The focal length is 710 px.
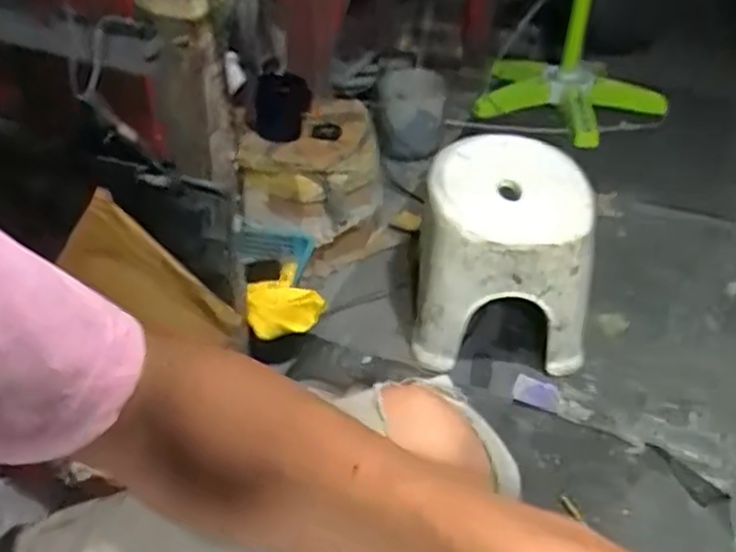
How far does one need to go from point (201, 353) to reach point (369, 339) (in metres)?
0.805

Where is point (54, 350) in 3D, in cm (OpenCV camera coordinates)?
(-12.6, 3.0, 28.7)

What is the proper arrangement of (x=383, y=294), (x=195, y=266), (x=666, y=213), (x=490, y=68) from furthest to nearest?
(x=490, y=68) → (x=666, y=213) → (x=383, y=294) → (x=195, y=266)

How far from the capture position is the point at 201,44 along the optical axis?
729 mm

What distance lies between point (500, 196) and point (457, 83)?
4.297 ft

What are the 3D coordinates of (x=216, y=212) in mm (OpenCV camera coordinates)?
(-176, -74, 826)

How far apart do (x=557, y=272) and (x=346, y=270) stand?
1.359ft

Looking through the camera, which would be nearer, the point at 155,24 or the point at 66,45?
the point at 155,24

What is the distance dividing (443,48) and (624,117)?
1.866 feet

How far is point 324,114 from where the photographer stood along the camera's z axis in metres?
1.311

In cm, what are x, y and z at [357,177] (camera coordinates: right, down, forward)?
(-1.9, -17.0, 122.4)

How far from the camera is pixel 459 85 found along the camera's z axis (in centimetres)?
224.8

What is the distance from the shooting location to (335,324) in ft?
3.816

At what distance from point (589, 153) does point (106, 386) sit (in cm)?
171.8

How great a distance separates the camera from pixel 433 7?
7.936ft

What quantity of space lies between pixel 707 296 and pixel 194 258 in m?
0.887

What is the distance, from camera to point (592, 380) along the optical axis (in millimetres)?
1040

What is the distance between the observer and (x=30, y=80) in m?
1.012

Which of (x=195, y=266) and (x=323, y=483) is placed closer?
(x=323, y=483)

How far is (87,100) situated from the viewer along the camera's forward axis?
30.33 inches

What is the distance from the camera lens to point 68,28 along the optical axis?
86.4 centimetres

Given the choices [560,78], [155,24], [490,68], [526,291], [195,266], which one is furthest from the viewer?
[490,68]
